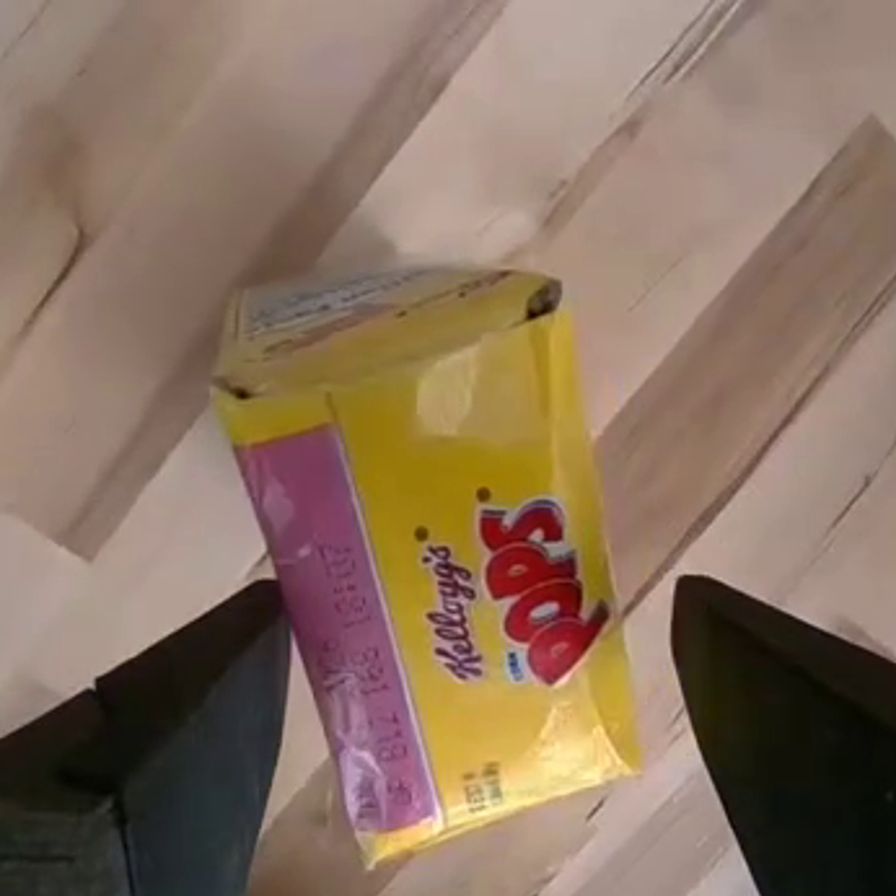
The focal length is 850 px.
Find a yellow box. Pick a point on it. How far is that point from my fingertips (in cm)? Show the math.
Where the fingertips would meet: at (497, 608), depth ~ 10.9 cm
Yellow box: at (392, 387), depth ~ 9.8 cm
Ahead = object depth - fingertip depth = 9.8 - 10.9 = -1.1 cm
Right of the fingertips ~ -1.3 cm
Down from the fingertips ~ -2.7 cm
Total distance = sqrt(ahead**2 + right**2 + down**2) = sqrt((-1.1)**2 + (-1.3)**2 + (-2.7)**2) = 3.2 cm
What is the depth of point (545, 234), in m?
0.215
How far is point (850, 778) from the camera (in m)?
0.070
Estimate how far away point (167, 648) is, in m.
0.082
